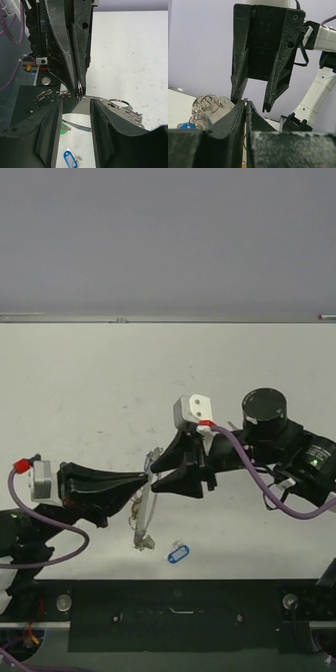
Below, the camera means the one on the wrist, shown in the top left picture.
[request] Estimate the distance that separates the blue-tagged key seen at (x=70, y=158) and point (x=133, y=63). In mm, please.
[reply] About 353 mm.
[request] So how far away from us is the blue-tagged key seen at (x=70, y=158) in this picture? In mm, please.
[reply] About 385 mm.
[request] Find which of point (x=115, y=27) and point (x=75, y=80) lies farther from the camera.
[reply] Point (x=115, y=27).
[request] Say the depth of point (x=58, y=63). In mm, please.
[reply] About 194 mm.
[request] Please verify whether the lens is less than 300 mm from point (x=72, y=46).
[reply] Yes.
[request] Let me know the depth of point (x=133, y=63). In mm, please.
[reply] About 518 mm.
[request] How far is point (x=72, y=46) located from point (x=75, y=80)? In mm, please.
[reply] About 42 mm.
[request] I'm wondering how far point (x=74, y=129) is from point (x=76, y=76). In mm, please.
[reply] About 300 mm.
